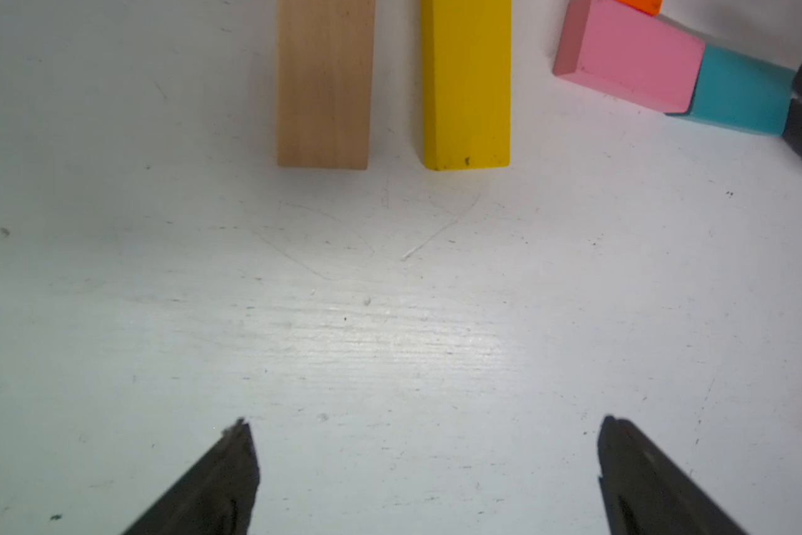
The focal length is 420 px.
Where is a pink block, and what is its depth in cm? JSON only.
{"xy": [626, 55], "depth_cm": 15.6}
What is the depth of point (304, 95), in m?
0.13
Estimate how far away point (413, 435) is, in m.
0.17
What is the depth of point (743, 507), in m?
0.26
